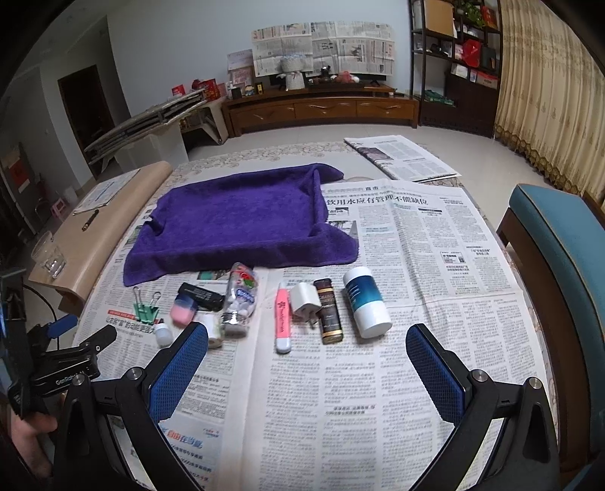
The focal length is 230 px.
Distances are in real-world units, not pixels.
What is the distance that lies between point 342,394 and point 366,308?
0.301 feet

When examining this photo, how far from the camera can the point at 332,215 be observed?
0.377 meters

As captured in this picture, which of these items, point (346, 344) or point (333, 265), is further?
point (333, 265)

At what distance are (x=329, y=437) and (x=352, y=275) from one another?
17.4 centimetres

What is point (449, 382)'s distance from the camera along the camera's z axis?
63mm

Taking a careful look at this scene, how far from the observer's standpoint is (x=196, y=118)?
5.718 ft

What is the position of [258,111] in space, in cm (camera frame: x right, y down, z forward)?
(-45.1, -134.9, 180.4)

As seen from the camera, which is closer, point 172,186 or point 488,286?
point 488,286

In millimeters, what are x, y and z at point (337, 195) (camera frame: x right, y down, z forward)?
(55, -116, 414)

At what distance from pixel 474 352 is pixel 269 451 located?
0.242 meters

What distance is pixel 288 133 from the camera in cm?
184.2

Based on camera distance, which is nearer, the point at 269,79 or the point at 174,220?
the point at 174,220

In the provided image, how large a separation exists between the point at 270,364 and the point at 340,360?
7.4cm

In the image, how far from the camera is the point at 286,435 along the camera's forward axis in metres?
0.176

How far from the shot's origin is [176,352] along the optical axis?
0.257 feet

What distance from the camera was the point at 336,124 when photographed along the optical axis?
1.920 m

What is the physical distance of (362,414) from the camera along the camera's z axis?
18.4 centimetres

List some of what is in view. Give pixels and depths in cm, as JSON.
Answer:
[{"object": "white charger plug", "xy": [304, 298], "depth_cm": 24.4}, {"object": "small bottle", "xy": [240, 298], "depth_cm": 25.1}]
